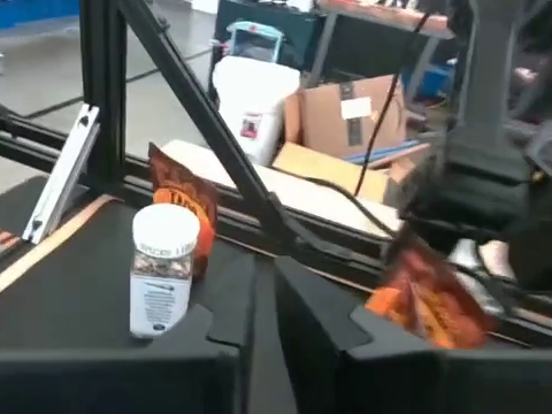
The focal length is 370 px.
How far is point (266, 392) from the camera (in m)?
0.277
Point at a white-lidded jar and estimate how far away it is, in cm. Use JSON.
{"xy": [166, 225], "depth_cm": 25.1}
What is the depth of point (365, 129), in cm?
219.6
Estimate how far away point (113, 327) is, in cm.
30.1
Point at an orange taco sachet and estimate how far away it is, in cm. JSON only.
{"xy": [424, 299], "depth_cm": 24.7}
